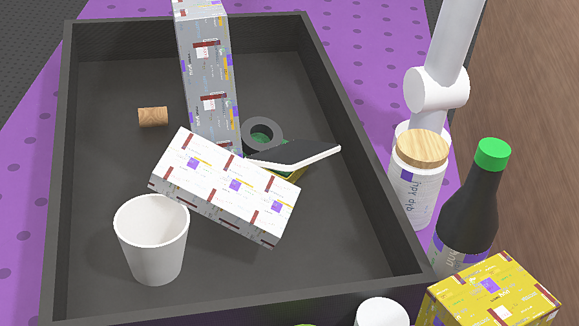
- the cup at (152,229) z-depth: 75.4 cm
- the phone at (293,154) observed depth: 79.0 cm
- depth to the box at (225,188): 71.4 cm
- depth at the surface at (338,107): 93.0 cm
- distance from camera to the surface at (153,51): 108.6 cm
